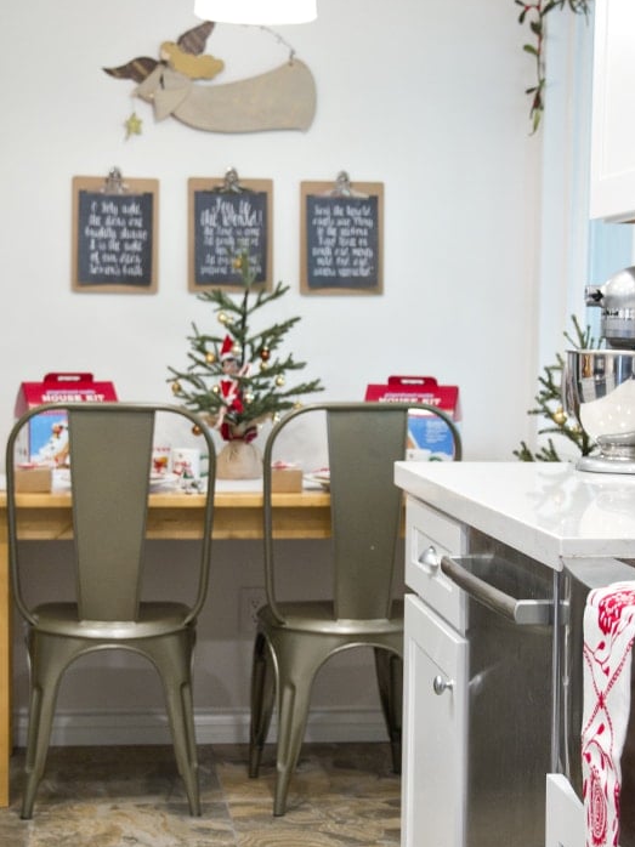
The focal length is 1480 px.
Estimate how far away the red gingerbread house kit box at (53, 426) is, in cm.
379.3
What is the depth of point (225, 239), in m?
3.975
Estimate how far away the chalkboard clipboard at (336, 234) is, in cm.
402.0
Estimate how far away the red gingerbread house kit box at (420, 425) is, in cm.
390.6
